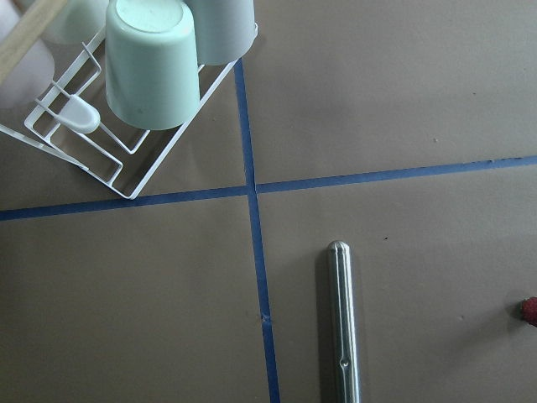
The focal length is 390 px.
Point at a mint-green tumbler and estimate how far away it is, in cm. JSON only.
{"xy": [152, 58], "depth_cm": 26.3}
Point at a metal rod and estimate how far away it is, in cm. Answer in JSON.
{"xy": [347, 364], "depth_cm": 38.1}
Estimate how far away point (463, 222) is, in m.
0.420
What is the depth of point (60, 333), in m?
0.383
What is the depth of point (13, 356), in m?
0.379
